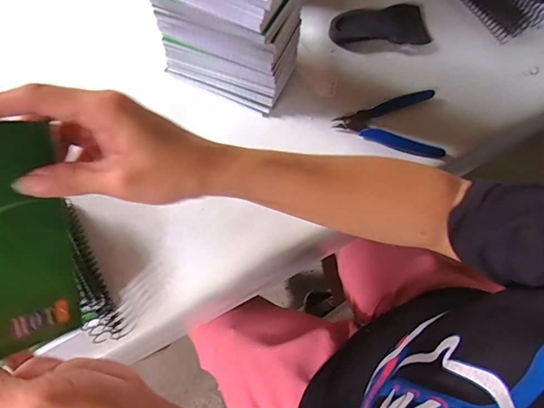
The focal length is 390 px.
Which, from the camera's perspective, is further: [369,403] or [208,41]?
[208,41]

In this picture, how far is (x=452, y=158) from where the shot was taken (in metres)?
0.426

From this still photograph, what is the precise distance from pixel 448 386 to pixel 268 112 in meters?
0.311

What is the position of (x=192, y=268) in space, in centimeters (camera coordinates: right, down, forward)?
(-7.7, 6.2, 37.6)

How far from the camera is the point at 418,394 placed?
277 mm

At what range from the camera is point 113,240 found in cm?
38.2

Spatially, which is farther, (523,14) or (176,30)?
(523,14)

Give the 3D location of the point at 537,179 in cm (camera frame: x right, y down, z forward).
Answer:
(96.8, -9.0, 142.6)

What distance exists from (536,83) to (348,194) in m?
0.356

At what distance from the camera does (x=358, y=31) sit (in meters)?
0.471

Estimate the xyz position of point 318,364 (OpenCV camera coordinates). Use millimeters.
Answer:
(56, 194, 468)

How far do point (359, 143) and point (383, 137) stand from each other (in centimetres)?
2.7

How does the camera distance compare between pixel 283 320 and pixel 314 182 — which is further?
pixel 283 320

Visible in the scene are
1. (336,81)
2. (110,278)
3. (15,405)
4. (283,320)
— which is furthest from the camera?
(283,320)

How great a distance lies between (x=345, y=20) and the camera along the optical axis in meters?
0.470

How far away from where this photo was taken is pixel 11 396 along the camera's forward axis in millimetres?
185

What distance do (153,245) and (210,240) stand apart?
0.187ft

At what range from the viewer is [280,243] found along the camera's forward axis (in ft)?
1.239

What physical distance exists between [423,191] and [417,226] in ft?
0.103

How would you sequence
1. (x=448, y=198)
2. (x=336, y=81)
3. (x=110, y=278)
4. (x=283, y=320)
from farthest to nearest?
(x=283, y=320)
(x=336, y=81)
(x=110, y=278)
(x=448, y=198)

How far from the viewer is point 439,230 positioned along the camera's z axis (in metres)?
0.305

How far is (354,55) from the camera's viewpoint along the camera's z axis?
0.473m

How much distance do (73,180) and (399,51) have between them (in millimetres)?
404
